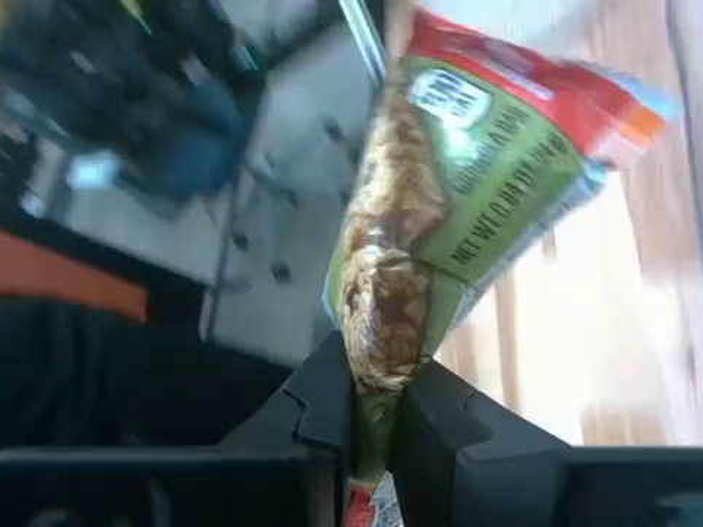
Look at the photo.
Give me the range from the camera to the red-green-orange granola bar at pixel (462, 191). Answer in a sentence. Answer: The range from the camera to the red-green-orange granola bar at pixel (462, 191) is 84 millimetres.
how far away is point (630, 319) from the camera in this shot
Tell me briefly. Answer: The camera's distance to point (630, 319) comes out to 283 millimetres.
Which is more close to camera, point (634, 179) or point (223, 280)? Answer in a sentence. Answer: Between point (634, 179) and point (223, 280), the one closer to the camera is point (634, 179).
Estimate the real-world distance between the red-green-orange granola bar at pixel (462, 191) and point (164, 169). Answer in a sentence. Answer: The distance from the red-green-orange granola bar at pixel (462, 191) to point (164, 169) is 1719 millimetres.
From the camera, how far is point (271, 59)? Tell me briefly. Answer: Along the camera's viewing axis, point (271, 59) is 677 millimetres out.
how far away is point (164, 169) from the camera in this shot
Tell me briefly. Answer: Point (164, 169) lies at roughly 1630 millimetres from the camera.
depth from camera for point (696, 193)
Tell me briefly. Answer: The camera sees point (696, 193) at a depth of 286 millimetres.
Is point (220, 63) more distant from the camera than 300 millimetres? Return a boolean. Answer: True
